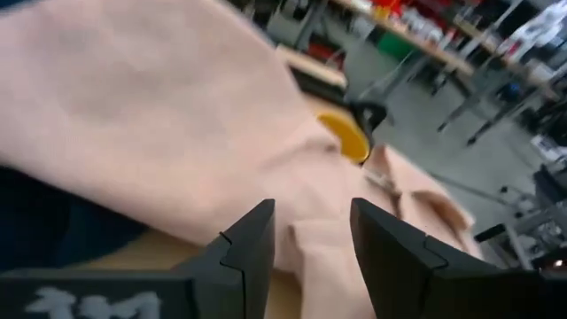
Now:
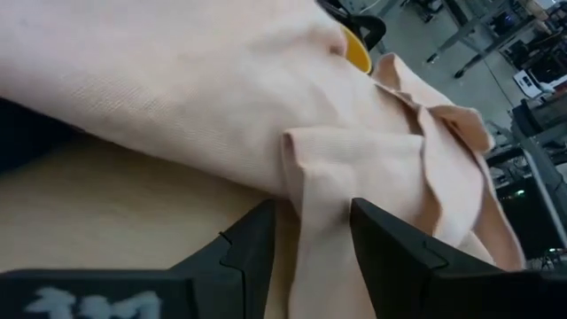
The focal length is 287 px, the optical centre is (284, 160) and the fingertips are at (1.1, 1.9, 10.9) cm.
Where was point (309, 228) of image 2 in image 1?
[310, 294]
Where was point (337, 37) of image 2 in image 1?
[330, 141]
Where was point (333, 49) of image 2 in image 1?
[329, 147]
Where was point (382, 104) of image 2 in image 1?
[370, 192]
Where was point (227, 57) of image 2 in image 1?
[244, 176]
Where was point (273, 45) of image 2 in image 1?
[279, 160]
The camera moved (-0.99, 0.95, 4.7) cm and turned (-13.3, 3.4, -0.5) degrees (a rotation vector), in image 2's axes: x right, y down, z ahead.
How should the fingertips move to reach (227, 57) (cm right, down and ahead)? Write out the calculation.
Match in image 1: (244, 176)
Lens distortion: small
With the camera's turn undone = (244, 176) rotated by (13.3, -3.4, 0.5) degrees = (226, 108)
Disparity in y = 108 - 57 = 51 px
Pixels from centre = 108 - 160 = -52 px
Depth = (focal length * move down - pixels from centre * move ahead) / disparity = (287 * 0.95 - (-52) * 4.7) / 51 = (272.65 - (-244.4)) / 51 = 517.05 / 51 = 10.1 cm
Right of the camera = (x - centre x) * depth / focal length = (227 - 284) * 10.1 / 287 = -2.0 cm
Down from the camera = (y - centre y) * depth / focal length = (57 - 160) * 10.1 / 287 = -3.6 cm
From the fingertips = (right, down, depth) - fingertips = (-2.0, -3.6, 10.1) - (1.1, 1.9, 10.9) = (-3.1, -5.5, -0.8) cm
Would closing now pinch that exact spot? no
